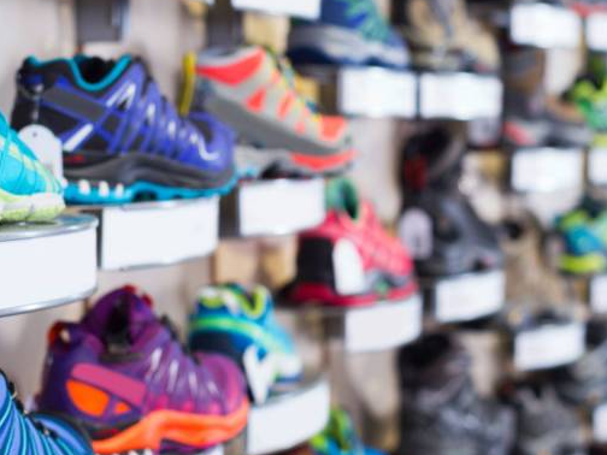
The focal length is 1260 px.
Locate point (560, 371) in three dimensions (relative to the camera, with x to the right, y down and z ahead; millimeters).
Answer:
(732, 409, 3588)

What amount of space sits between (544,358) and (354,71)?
1119mm

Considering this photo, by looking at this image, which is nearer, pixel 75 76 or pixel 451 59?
pixel 75 76

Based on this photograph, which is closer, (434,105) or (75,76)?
(75,76)

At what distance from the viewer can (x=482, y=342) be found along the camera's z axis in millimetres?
3615

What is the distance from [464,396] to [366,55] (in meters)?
0.92

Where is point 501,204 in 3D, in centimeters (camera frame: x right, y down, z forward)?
(57, -7, 360)

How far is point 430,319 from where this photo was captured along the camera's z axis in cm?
338

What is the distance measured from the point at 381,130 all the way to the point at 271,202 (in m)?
1.02

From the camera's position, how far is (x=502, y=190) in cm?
360

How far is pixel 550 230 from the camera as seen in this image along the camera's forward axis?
358 cm

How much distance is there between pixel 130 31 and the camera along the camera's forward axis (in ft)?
7.86

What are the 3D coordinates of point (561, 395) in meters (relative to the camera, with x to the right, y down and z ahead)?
(0.73, 0.47, 3.55)

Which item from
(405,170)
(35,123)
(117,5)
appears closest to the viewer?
(35,123)

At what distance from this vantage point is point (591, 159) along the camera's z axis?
3554mm

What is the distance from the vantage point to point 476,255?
3.05m

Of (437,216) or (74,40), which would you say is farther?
(437,216)

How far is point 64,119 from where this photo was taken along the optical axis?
5.71ft

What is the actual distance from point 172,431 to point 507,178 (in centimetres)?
190

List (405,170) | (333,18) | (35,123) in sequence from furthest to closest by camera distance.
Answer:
(405,170)
(333,18)
(35,123)

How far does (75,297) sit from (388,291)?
1251 mm

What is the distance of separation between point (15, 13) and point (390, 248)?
0.98 metres

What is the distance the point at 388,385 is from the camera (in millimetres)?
3302
